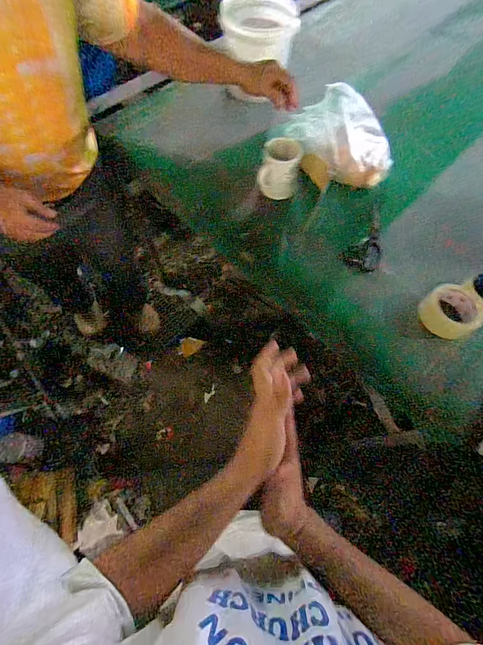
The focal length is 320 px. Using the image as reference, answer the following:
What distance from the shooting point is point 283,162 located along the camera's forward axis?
72.7 cm

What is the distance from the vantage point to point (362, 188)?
2.468 ft

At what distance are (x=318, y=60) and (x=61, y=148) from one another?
1286 millimetres

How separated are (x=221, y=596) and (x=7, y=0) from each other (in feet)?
2.869

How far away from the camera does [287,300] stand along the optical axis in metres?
0.975

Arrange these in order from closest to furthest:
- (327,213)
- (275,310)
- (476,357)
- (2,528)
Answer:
(2,528), (476,357), (327,213), (275,310)

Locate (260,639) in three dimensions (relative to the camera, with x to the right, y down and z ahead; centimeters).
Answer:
(1.6, 26.4, 26.3)

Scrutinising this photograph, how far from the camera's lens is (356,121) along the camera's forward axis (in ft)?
2.387

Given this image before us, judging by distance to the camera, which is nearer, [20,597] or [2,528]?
[20,597]

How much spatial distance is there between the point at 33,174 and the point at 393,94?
144.3cm

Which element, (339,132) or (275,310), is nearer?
(339,132)

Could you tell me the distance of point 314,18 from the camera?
4.286 feet

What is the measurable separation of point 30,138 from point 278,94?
547mm

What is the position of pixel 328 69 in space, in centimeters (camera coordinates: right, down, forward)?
(39.3, -114.7, 143.6)

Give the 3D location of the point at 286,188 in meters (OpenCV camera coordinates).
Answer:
(0.114, -0.338, 0.797)

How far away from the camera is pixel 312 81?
1.431 metres

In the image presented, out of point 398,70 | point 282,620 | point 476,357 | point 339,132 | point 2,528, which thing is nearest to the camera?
point 282,620

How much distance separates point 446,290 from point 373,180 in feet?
1.075

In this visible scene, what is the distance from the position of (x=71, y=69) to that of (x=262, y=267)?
0.643m

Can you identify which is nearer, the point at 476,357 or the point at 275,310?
the point at 476,357

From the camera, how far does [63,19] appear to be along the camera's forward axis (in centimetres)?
58.1

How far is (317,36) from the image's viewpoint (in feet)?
4.372

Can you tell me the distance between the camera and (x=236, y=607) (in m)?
0.297
